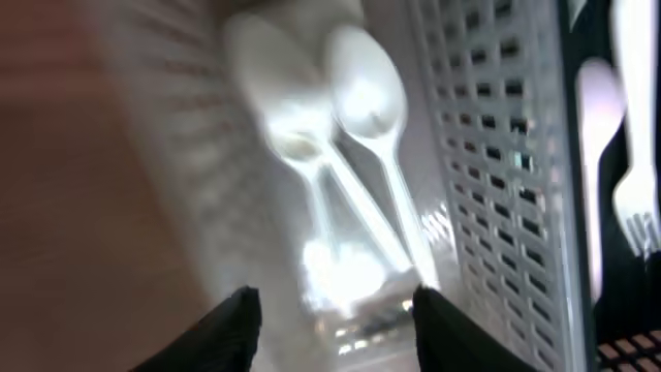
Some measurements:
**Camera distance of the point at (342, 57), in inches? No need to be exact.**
7 in

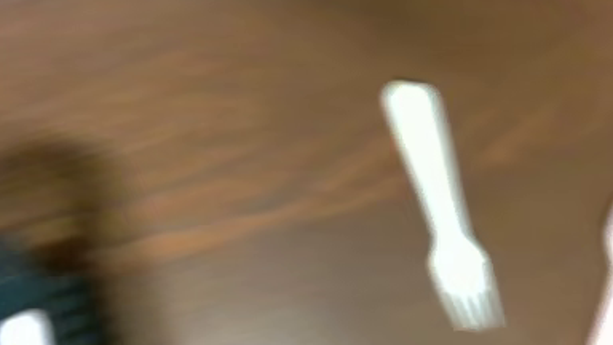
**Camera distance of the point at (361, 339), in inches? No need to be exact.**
13 in

